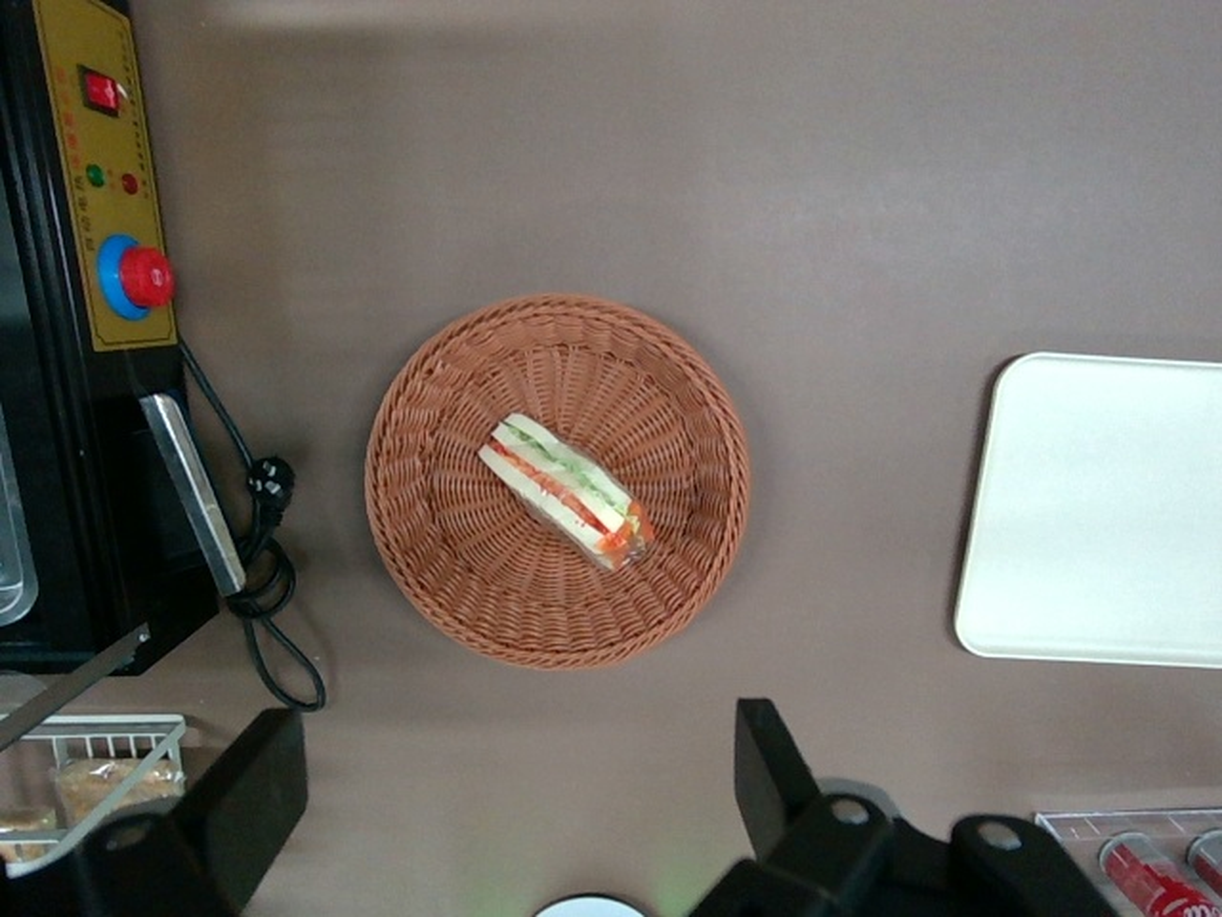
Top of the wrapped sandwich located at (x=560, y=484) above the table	122 millimeters
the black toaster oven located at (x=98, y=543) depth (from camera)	497 millimeters
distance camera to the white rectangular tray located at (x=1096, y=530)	630 millimeters
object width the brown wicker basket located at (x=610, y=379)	292 millimeters
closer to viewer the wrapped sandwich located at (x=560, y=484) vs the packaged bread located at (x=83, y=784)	The wrapped sandwich
